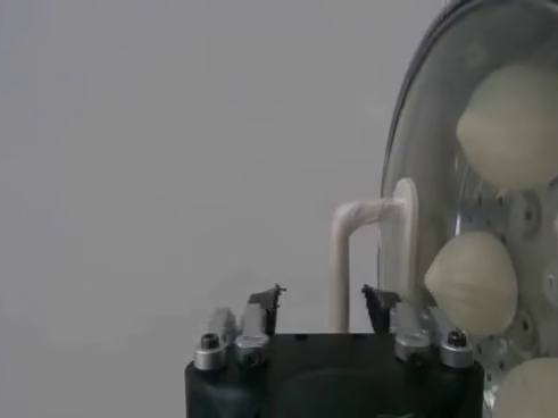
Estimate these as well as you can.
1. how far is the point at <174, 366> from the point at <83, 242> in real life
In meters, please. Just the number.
0.200
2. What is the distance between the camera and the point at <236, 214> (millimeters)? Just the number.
507
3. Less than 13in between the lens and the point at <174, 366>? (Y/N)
N
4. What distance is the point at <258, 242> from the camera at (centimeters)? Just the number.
50.5
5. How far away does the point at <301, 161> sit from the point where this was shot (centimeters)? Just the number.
51.2
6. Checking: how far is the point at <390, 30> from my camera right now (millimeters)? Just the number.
522
